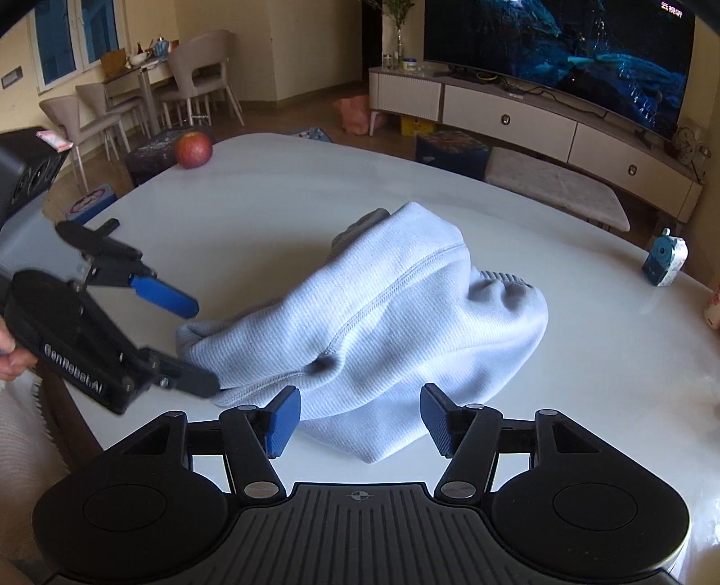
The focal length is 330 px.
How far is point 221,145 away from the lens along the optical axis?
0.640m

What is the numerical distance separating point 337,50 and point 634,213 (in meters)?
2.795

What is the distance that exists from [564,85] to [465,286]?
1.747 metres

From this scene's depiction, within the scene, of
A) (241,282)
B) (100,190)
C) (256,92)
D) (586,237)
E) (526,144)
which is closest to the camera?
(241,282)

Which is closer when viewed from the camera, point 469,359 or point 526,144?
point 469,359

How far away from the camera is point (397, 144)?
1.704m

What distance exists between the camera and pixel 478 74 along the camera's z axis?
1.392m

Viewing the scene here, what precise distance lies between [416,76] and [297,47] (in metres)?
1.467

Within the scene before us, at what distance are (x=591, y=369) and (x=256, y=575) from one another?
333 millimetres

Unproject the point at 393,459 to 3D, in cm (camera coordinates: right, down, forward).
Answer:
(2.2, 10.6, 22.7)

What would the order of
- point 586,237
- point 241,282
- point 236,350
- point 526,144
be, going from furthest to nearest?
1. point 526,144
2. point 586,237
3. point 241,282
4. point 236,350

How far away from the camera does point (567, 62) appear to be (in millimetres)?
1084

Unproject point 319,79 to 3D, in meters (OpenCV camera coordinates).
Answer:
(-0.400, -2.108, 2.510)

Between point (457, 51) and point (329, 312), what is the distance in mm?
1871

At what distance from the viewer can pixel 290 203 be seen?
457mm

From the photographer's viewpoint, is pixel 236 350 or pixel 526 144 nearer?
pixel 236 350

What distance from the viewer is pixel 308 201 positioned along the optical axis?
46.0cm

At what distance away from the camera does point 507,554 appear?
3.9 centimetres

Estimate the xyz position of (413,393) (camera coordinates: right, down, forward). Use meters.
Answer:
(0.036, 0.060, 0.242)

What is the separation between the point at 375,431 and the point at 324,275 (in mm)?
115

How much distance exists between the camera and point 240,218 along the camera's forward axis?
435 millimetres

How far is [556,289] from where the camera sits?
0.343 m

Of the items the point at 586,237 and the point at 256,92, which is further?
the point at 256,92
